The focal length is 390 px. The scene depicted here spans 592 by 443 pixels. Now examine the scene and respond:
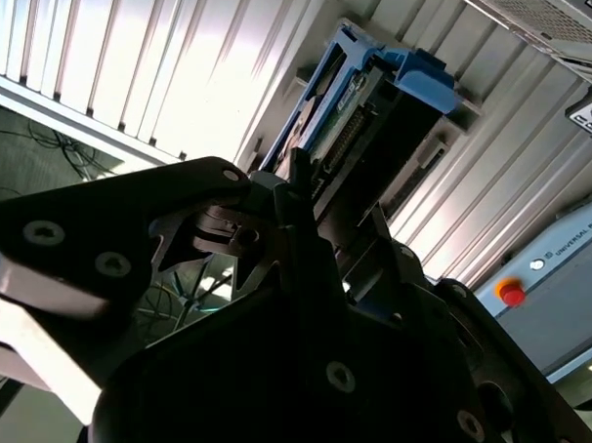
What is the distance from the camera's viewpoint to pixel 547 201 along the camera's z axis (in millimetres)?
494

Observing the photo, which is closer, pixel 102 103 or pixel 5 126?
pixel 102 103

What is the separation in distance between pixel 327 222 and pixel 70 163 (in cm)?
154.1

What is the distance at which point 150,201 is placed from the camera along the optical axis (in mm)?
88

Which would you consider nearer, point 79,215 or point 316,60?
point 79,215

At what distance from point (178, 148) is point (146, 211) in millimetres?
422

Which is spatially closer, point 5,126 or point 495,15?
point 495,15

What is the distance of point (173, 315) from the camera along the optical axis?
1774mm

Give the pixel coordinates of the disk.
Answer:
[376, 102]

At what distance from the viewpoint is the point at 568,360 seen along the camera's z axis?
1.963ft

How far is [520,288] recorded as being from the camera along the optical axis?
19.99 inches

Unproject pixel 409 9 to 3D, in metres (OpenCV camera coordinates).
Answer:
(0.117, -0.219, 0.392)

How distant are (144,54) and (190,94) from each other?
64mm

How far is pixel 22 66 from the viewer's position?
1.436ft

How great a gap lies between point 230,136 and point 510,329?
19.05 inches

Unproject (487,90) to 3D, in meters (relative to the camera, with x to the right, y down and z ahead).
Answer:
(0.216, -0.148, 0.430)

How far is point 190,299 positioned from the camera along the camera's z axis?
4.117 feet

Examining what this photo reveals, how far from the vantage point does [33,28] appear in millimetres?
417
